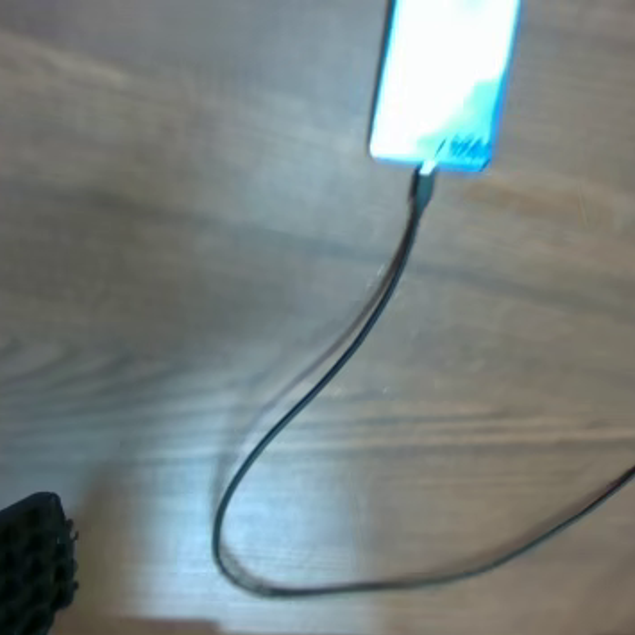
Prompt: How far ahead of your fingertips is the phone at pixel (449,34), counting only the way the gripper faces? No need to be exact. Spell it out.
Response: Twelve inches.

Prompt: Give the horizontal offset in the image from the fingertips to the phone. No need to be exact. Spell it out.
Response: Two inches right.

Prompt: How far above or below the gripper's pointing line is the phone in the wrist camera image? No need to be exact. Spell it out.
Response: Three inches up.

